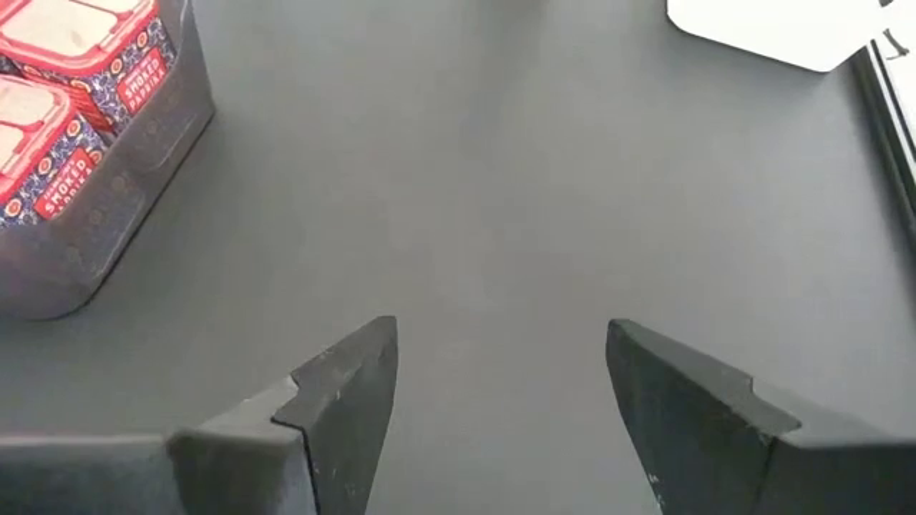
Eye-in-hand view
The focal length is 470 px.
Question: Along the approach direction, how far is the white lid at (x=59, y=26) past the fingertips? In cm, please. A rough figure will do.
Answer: about 15 cm

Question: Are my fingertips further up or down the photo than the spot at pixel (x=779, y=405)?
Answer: up

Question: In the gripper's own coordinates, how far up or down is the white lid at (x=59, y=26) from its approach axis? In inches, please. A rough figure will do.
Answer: up by 3 in

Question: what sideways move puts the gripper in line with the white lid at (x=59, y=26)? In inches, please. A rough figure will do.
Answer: left by 8 in

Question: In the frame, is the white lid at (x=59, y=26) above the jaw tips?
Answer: yes

